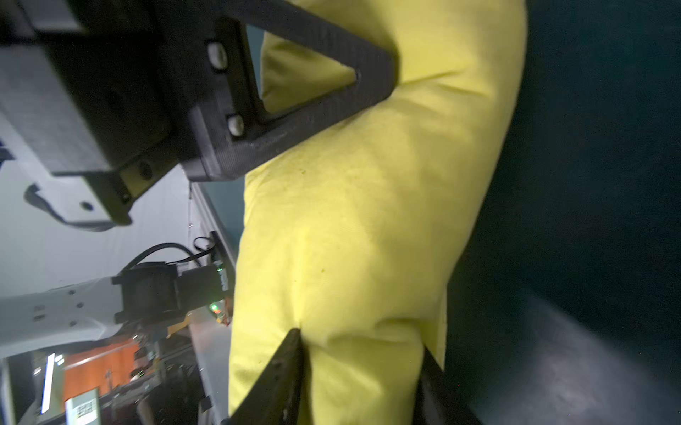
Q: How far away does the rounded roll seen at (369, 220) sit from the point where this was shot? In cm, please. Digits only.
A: 8.2
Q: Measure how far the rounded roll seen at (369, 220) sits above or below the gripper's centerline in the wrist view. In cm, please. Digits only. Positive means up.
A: 4.8
